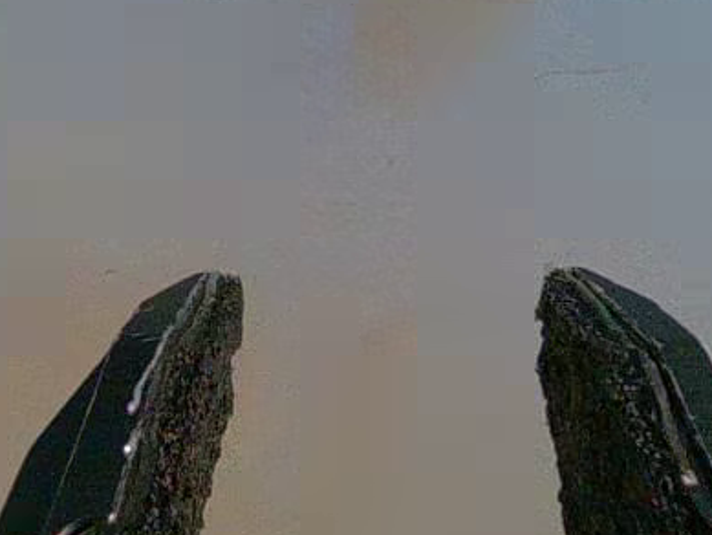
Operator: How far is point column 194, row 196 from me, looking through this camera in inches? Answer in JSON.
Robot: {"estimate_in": 6.3}
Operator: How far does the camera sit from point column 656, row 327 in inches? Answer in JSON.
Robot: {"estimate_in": 3.4}
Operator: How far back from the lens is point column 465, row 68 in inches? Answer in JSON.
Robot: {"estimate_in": 6.1}
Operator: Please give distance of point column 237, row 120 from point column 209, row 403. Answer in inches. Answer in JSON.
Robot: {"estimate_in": 3.0}
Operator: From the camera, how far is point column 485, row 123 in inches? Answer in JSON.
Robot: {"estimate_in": 6.3}
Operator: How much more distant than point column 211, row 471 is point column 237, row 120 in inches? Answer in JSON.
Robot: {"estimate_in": 2.0}
